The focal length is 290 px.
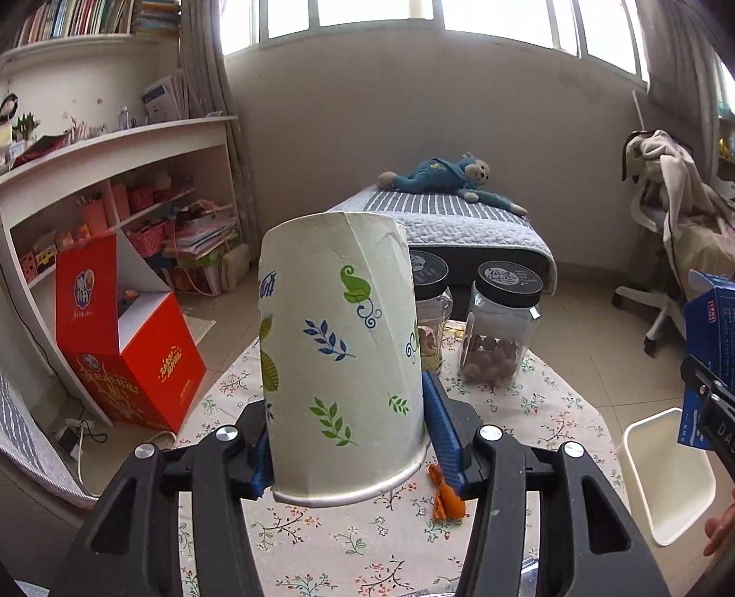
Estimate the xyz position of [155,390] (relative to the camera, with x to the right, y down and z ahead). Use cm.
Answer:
(-49.1, 21.0, 52.3)

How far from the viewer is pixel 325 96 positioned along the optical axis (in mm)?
975

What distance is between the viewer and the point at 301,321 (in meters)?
0.081

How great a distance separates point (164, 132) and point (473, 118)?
1.102 m

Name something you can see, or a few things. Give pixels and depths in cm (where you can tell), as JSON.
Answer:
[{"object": "orange scrap", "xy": [445, 497], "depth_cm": 24.2}, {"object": "blue box", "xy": [714, 352]}, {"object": "red carton", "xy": [128, 343], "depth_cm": 45.5}, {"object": "crumpled white paper cup", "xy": [339, 352], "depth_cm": 8.0}]

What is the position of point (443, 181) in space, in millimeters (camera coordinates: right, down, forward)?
(235, -362, 838)

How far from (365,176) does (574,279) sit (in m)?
1.082

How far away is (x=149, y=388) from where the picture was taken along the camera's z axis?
50.6 centimetres

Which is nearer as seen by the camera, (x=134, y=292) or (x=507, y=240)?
(x=507, y=240)

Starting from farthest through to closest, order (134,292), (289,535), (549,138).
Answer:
(549,138), (134,292), (289,535)

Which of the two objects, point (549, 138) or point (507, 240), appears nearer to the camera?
point (507, 240)

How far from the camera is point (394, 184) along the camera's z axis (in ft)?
2.853

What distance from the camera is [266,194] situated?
49.04 inches

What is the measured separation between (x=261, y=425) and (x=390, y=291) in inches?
2.34

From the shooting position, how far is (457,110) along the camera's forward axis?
3.031 feet

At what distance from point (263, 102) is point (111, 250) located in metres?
0.960

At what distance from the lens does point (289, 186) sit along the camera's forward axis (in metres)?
1.211

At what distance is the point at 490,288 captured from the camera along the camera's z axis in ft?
1.089
